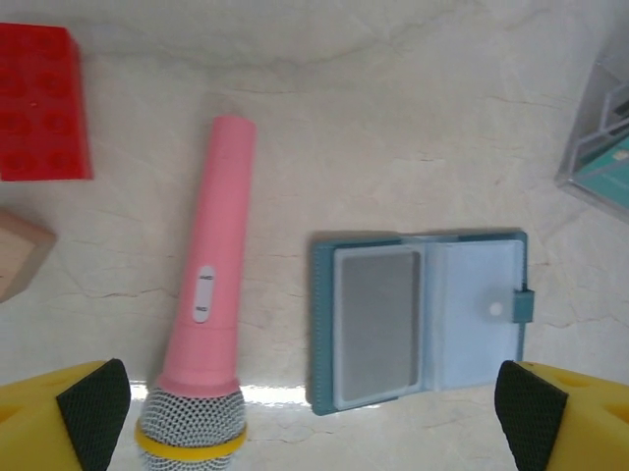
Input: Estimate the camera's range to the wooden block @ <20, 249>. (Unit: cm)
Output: Approx. 15.4 cm.
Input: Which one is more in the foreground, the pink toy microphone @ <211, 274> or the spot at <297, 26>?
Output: The pink toy microphone @ <211, 274>.
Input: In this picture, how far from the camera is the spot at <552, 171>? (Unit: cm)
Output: Approx. 27.0 cm.
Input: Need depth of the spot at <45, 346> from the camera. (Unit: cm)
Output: Approx. 18.7 cm.
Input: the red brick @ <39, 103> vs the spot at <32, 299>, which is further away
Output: The spot at <32, 299>.
